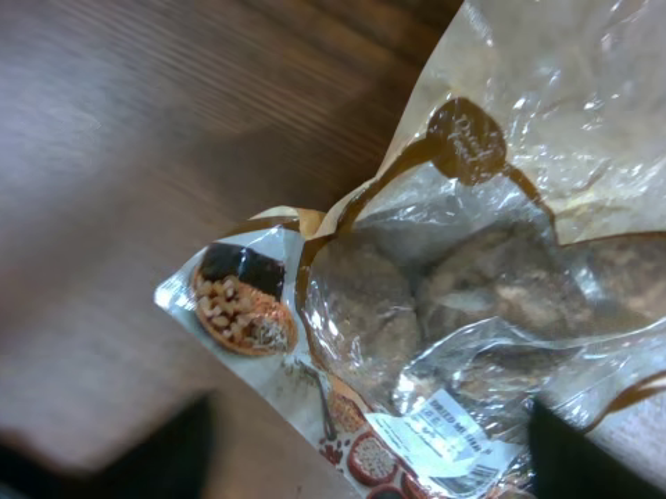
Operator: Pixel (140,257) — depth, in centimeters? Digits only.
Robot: 20.0
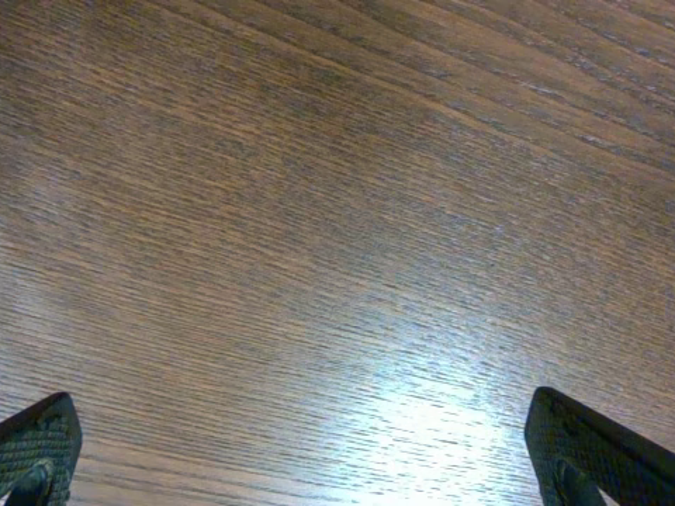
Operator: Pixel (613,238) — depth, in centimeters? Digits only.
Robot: 14.6
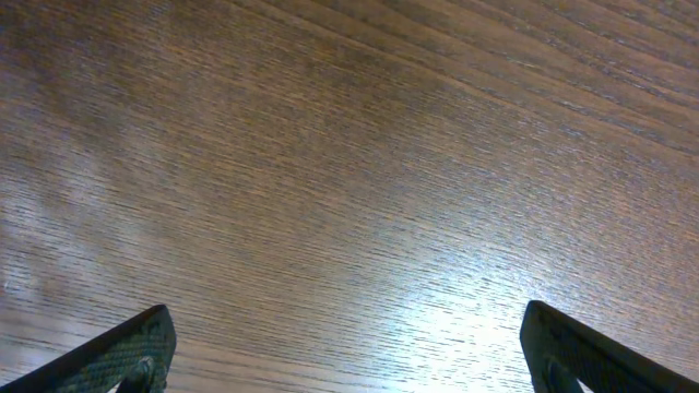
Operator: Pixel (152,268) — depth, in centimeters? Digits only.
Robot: 14.6
